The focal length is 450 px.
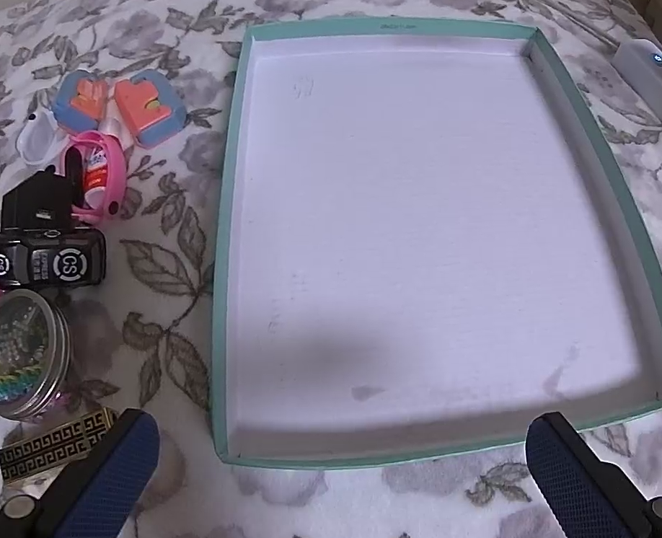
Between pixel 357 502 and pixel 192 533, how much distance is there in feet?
0.258

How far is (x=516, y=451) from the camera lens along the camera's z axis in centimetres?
18.6

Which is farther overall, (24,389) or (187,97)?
(187,97)

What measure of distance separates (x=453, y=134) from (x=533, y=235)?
0.279ft

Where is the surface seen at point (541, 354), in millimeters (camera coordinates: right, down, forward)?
(106, 43, 204)

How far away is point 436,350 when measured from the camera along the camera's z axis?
20.9 cm

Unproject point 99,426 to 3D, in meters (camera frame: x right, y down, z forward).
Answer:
(-0.112, 0.075, 0.184)

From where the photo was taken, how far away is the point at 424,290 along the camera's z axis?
224 millimetres

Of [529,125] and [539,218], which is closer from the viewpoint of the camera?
[539,218]

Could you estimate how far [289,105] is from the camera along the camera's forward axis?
289mm

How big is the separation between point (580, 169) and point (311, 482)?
25.1cm

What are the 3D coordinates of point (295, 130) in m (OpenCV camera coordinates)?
(-0.023, -0.089, 0.277)

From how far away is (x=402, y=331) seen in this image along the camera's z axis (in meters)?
0.214

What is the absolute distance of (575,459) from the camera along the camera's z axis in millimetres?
78

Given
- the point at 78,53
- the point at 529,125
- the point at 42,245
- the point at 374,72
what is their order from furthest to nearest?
the point at 78,53 > the point at 374,72 > the point at 529,125 > the point at 42,245

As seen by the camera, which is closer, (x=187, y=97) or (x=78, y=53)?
(x=187, y=97)

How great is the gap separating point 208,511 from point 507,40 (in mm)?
379

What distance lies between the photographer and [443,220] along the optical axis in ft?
0.793

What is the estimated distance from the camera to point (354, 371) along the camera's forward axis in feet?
0.675

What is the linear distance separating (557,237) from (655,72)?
216mm

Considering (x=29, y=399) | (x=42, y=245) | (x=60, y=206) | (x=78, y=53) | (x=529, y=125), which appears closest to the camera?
(x=29, y=399)

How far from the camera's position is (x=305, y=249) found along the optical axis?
237 mm

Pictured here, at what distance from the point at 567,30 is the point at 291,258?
0.354 m
